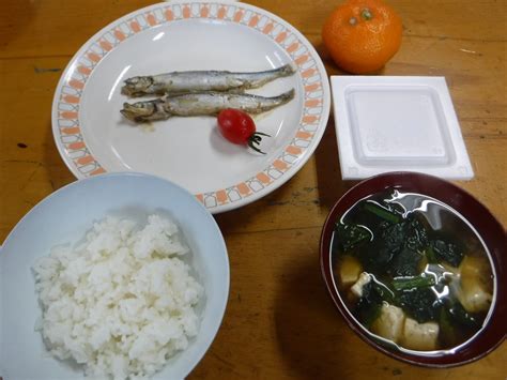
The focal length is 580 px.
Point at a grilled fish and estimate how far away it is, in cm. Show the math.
Pixel: (201, 104)
Edges: (120, 110), (293, 97)
Apparent span = √((293 − 120)² + (110 − 97)²) = 173 px
Physical span ≈ 13.8 cm
Distance = focal length × physical span ÷ apparent span = 580 × 13.8 ÷ 173 = 46.3 cm
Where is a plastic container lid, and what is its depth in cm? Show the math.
Pixel: (397, 126)
Edges: (334, 107), (465, 148)
Apparent span = √((465 − 334)² + (148 − 107)²) = 137 px
Physical span ≈ 10.6 cm
Distance = focal length × physical span ÷ apparent span = 580 × 10.6 ÷ 137 = 44.9 cm
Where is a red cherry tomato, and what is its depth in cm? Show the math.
Pixel: (240, 127)
Edges: (220, 112), (263, 152)
Apparent span = √((263 − 220)² + (152 − 112)²) = 59 px
Physical span ≈ 4.4 cm
Distance = focal length × physical span ÷ apparent span = 580 × 4.4 ÷ 59 = 43.3 cm
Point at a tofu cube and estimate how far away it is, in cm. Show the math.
Pixel: (389, 322)
Edges: (386, 338), (393, 306)
Apparent span = √((393 − 386)² + (338 − 306)²) = 33 px
Physical span ≈ 1.9 cm
Distance = focal length × physical span ÷ apparent span = 580 × 1.9 ÷ 33 = 33.4 cm
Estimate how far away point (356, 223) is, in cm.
35.8
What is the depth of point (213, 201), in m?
0.39
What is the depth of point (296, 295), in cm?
38.7
